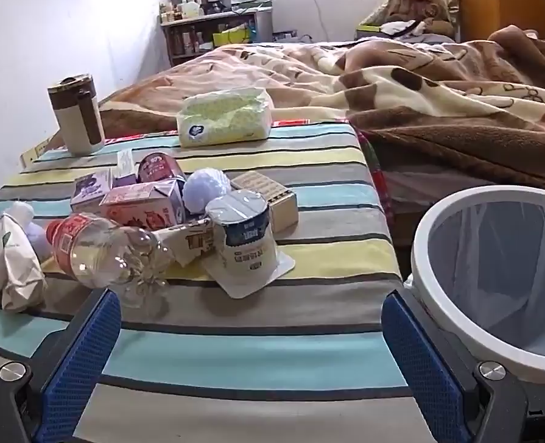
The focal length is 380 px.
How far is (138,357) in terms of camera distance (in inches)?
9.06

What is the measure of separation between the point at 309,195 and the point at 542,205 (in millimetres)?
263

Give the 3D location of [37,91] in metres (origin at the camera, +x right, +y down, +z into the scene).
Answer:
(-1.050, -0.573, 1.366)

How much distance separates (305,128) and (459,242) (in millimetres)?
301

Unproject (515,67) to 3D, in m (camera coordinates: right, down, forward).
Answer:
(0.773, -0.459, 0.921)

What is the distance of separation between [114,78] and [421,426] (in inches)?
86.87

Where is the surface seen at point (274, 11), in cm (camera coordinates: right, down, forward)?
(3.8, -158.5, 252.7)

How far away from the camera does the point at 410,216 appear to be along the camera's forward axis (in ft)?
2.08

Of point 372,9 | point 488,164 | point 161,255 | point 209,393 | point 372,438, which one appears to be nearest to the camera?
point 372,438

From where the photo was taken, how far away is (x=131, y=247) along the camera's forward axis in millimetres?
256

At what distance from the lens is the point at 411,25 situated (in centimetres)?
209.2

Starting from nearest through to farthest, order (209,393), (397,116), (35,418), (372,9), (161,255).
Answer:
(35,418), (209,393), (161,255), (397,116), (372,9)

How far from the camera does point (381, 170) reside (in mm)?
619

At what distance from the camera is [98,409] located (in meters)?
0.19

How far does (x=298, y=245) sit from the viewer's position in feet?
1.06

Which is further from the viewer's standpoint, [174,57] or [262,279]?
[174,57]

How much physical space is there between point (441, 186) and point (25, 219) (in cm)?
60.8

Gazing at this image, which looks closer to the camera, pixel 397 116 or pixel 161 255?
pixel 161 255

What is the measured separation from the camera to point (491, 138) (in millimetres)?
556

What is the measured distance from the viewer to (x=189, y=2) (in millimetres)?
2294

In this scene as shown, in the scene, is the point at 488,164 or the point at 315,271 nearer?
the point at 315,271

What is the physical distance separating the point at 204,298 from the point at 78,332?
194 mm

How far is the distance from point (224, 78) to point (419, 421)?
113.3 centimetres
